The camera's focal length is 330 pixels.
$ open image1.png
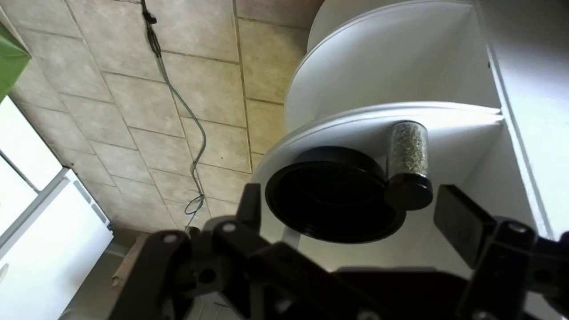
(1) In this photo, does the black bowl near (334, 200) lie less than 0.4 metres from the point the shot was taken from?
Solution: no
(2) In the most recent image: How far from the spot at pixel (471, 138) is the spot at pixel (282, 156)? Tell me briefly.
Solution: Around 0.230 metres.
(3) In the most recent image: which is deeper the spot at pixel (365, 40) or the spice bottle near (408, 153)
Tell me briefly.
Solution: The spot at pixel (365, 40) is deeper.
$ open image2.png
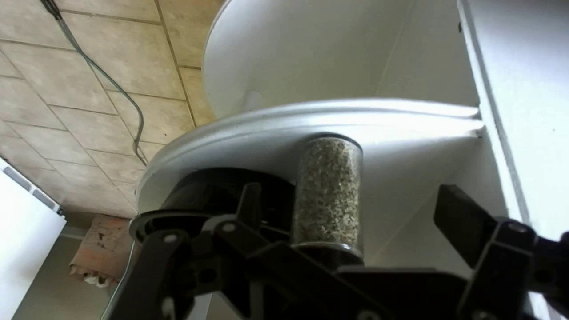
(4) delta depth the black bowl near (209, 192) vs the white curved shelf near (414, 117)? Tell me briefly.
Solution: Approximately 0.039 metres.
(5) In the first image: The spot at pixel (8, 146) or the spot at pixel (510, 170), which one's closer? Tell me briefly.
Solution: It looks like the spot at pixel (510, 170) is nearer.
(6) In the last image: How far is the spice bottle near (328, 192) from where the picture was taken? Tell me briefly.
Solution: 0.187 metres or so.
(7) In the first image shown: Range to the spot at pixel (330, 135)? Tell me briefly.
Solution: I'd say 0.401 metres.
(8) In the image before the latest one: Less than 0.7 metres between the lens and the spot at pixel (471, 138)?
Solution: yes
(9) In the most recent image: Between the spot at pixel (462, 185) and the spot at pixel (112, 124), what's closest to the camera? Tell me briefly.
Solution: The spot at pixel (462, 185) is closer to the camera.
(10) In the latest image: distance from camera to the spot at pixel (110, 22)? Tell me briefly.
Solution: Approximately 0.930 metres.
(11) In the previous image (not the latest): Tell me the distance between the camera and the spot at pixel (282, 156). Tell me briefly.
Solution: The depth is 0.453 metres.
